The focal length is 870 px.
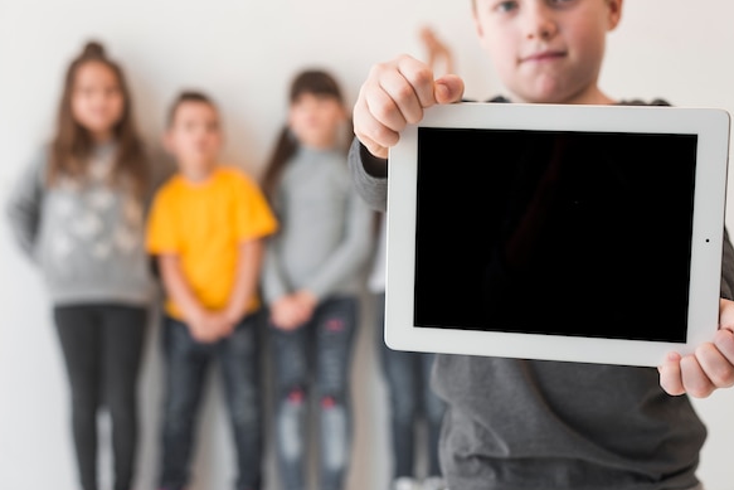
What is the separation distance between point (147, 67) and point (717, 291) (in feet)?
6.35

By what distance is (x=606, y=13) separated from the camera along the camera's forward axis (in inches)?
37.9

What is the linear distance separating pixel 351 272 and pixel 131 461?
29.1 inches

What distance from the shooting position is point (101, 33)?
7.73ft

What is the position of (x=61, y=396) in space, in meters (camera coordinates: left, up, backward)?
(0.84, -0.41, -2.39)

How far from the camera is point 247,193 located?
89.4 inches

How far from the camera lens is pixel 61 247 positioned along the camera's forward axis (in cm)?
221

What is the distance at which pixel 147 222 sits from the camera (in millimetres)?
2274

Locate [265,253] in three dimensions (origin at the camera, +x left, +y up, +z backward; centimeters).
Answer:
(27, -2, -228)

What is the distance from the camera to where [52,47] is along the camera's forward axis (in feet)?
7.71

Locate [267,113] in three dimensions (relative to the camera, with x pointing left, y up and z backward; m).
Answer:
(0.27, 0.36, -2.36)

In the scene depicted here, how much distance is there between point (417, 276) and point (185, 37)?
1.76 meters

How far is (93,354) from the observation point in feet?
7.28

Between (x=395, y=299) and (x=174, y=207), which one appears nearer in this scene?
(x=395, y=299)

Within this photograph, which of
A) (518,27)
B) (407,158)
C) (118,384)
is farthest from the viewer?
(118,384)

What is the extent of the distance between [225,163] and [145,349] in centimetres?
55

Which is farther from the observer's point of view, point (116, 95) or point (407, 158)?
point (116, 95)

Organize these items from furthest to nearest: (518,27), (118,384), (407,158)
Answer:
(118,384), (518,27), (407,158)

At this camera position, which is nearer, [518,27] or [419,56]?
[518,27]

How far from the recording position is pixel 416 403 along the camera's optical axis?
2.28 meters

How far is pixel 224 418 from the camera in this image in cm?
240

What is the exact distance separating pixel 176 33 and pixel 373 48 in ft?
1.75

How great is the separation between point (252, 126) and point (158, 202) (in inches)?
13.0
